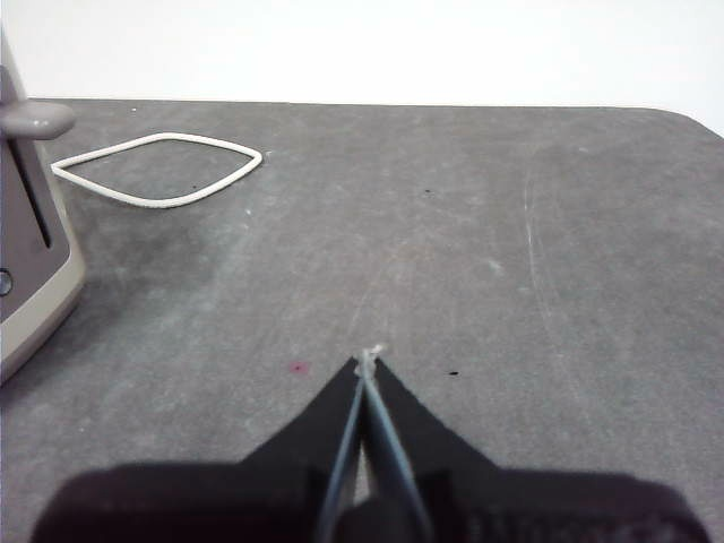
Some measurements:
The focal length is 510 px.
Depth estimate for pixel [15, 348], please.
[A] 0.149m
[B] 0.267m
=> [B]
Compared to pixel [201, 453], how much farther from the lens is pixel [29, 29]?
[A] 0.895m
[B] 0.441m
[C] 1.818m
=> [B]
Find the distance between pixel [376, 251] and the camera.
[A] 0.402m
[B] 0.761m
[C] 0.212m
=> [A]
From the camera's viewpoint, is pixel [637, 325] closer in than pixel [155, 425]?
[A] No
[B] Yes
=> [A]
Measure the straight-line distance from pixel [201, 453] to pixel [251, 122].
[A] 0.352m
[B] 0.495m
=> [B]
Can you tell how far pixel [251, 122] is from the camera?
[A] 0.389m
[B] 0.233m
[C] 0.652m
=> [C]
